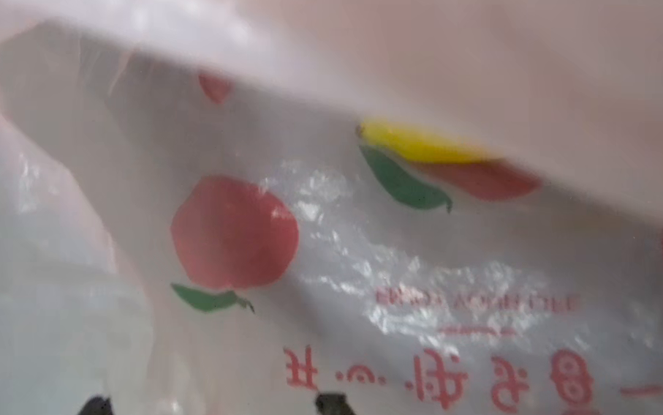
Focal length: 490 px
**Where along the depth axis is the spot at (308, 414), counting from the camera? No need to be exact.**
~20 centimetres

**Depth estimate for the spot at (495, 384), please. No need to be exact.**
~20 centimetres

**Find the depth of the spot at (610, 317). No need to be exact.**
~20 centimetres

**depth of the spot at (618, 343)
No need to be exact.**
~20 centimetres

**How far is the spot at (620, 219) from me, looking through this camera? No need to be exact.**
~20 centimetres

**So how far away from us is the spot at (417, 408) in this picture? No need to be exact.**
~20 centimetres

